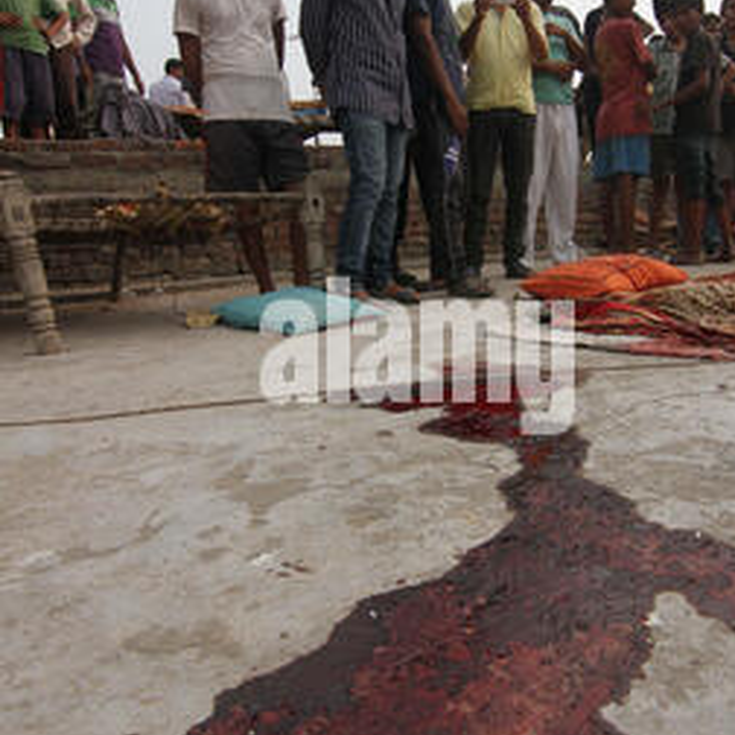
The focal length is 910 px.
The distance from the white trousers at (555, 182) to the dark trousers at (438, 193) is 0.91 m.
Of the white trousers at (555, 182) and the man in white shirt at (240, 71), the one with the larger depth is the white trousers.
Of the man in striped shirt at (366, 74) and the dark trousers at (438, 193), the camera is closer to the man in striped shirt.
